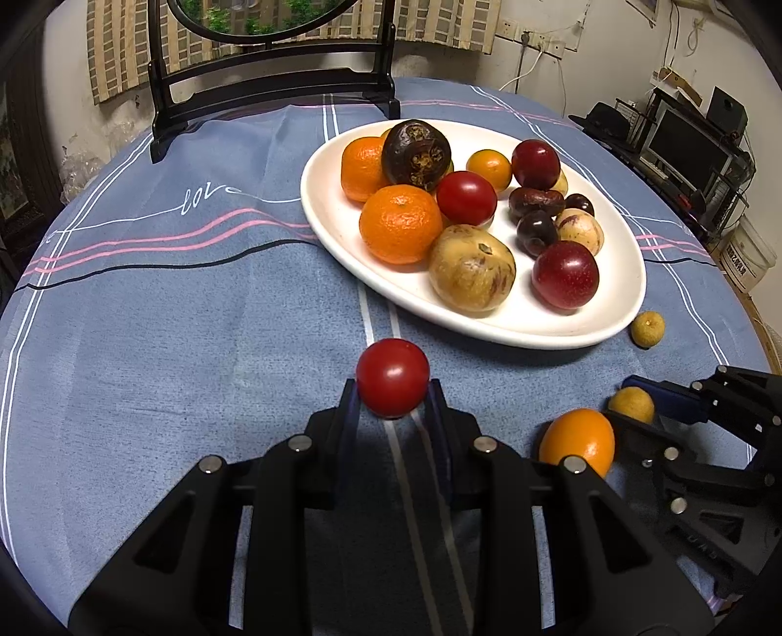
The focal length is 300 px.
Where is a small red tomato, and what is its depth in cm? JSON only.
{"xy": [392, 377], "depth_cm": 10.9}
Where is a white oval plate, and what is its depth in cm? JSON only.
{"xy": [489, 328], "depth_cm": 11.3}
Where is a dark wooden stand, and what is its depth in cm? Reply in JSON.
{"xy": [273, 84], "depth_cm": 31.8}
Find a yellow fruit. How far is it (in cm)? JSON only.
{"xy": [631, 404], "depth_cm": 10.9}
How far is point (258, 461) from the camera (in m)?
0.076
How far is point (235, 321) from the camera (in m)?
0.141
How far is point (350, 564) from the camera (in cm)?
8.2
